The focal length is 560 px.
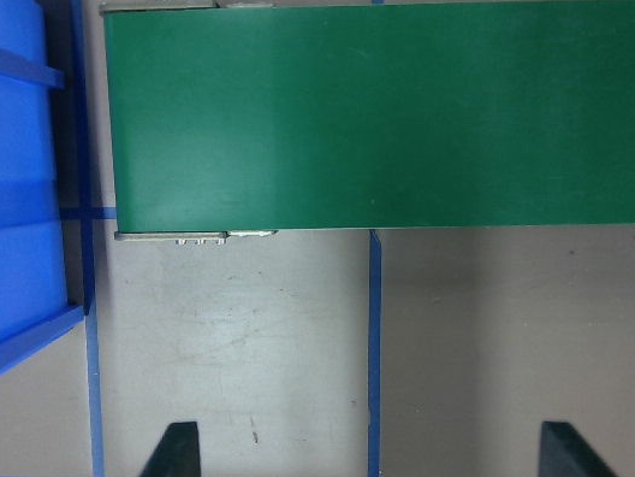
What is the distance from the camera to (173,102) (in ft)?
1.250

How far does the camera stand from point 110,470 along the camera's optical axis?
490mm

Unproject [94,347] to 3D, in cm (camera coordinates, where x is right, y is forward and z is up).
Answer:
(-18.8, 47.7, -9.2)

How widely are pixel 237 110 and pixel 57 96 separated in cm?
17.2

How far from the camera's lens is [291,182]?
0.384 m

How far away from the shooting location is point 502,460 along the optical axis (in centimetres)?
47.4

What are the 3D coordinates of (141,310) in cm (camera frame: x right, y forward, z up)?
(-14.7, 47.1, -6.0)

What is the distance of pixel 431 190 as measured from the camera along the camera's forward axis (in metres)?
0.380

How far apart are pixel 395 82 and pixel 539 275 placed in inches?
7.99

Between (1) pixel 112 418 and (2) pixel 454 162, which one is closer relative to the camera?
(2) pixel 454 162

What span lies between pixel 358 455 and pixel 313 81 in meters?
0.312

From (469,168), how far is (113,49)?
254 mm

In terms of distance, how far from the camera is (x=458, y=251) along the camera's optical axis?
0.453m

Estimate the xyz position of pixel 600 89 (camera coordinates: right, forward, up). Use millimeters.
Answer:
(191, 371, 100)

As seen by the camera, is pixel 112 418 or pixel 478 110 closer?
pixel 478 110

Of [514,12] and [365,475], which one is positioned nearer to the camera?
[514,12]

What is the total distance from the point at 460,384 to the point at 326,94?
0.865ft

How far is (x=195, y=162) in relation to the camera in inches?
15.17

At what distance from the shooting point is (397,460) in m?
0.478

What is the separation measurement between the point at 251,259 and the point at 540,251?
0.774ft

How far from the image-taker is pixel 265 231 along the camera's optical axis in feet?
1.273
